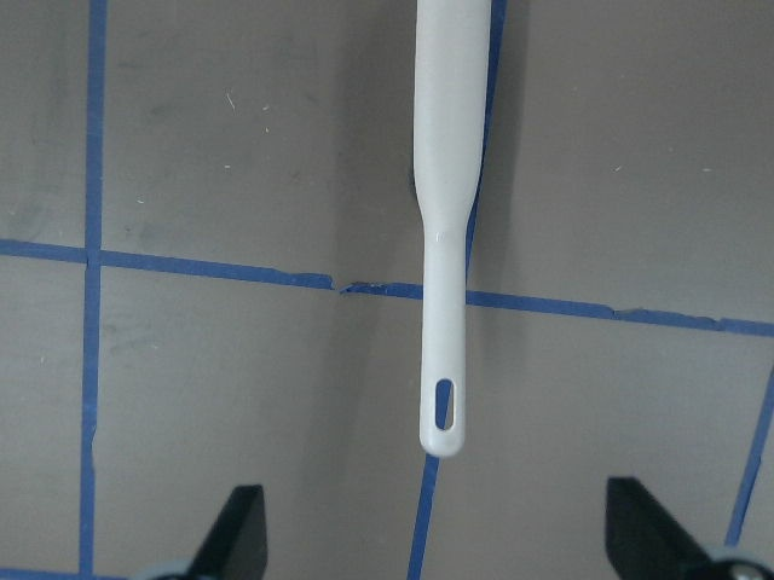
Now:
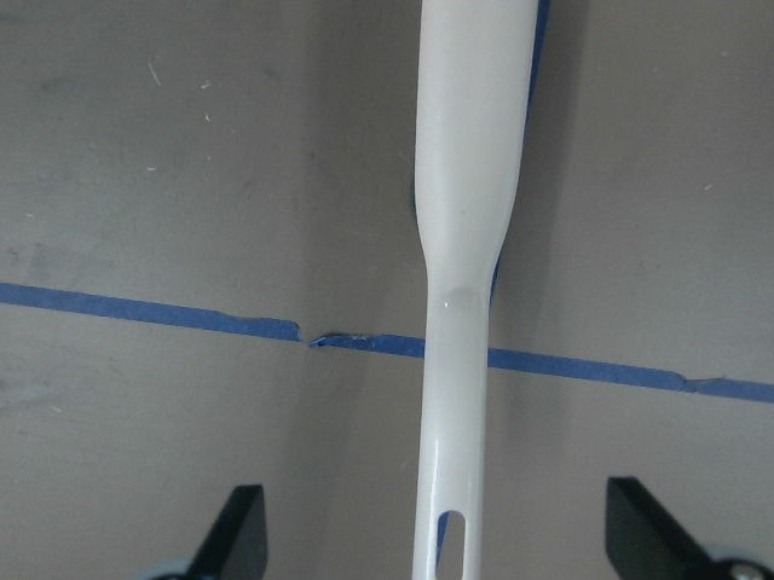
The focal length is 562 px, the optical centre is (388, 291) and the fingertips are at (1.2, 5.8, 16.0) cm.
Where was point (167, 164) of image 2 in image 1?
[239, 163]
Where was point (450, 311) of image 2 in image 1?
[439, 246]
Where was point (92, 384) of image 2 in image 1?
[181, 327]
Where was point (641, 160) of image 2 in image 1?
[569, 151]
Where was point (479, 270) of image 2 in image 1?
[458, 220]
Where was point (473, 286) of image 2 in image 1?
[454, 230]
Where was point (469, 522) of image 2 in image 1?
[457, 386]
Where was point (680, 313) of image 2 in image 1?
[605, 261]
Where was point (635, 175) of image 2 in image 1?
[566, 163]
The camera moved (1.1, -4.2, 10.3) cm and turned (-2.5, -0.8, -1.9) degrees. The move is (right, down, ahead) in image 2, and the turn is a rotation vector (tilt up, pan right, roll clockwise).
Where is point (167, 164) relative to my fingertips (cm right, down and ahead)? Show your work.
In image 1: (239, 163)
Lens distortion: small
Corrected for the turn = (239, 163) rotated by (2.5, 0.8, 1.9) degrees = (251, 133)
Disparity in x = 251 − 167 = 84 px
Pixels from centre = 251 − 388 = -137 px
Depth = (focal length × move right − pixels from centre × move ahead) ÷ disparity = (562 × 1.1 − (-137) × 10.3) ÷ 84 = (618.2 − (-1411.1)) ÷ 84 = 2029.3 ÷ 84 = 24.2 cm
Right of the camera = (x − centre x) × depth ÷ focal length = (167 − 388) × 24.2 ÷ 562 = -9.5 cm
Down from the camera = (y − centre y) × depth ÷ focal length = (164 − 291) × 24.2 ÷ 562 = -5.5 cm
From the fingertips = (right, down, depth) − fingertips = (-9.5, -5.5, 24.2) − (1.2, 5.8, 16.0) = (-10.7, -11.3, 8.2) cm
Between the fingers? no
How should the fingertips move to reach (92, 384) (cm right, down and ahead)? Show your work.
In image 1: (181, 327)
Lens distortion: small
Corrected for the turn = (181, 327) rotated by (2.5, 0.8, 1.9) degrees = (190, 296)
Disparity in x = 190 − 92 = 98 px
Pixels from centre = 190 − 388 = -198 px
Depth = (focal length × move right − pixels from centre × move ahead) ÷ disparity = (562 × 1.1 − (-198) × 10.3) ÷ 98 = (618.2 − (-2039.4)) ÷ 98 = 2657.6 ÷ 98 = 27.1 cm
Right of the camera = (x − centre x) × depth ÷ focal length = (92 − 388) × 27.1 ÷ 562 = -14.3 cm
Down from the camera = (y − centre y) × depth ÷ focal length = (384 − 291) × 27.1 ÷ 562 = 4.5 cm
From the fingertips = (right, down, depth) − fingertips = (-14.3, 4.5, 27.1) − (1.2, 5.8, 16.0) = (-15.5, -1.3, 11.1) cm
Between the fingers? no
